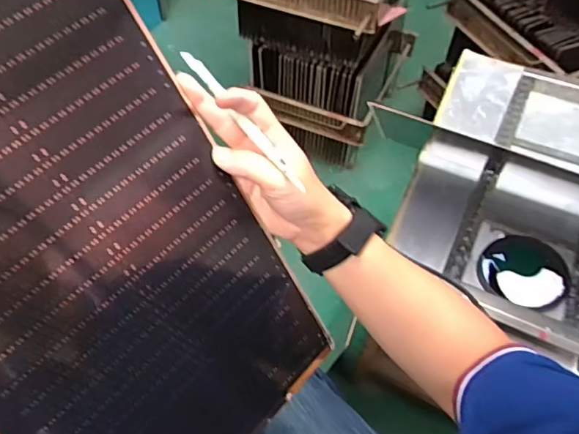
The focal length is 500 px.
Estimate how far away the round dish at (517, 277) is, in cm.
76.2
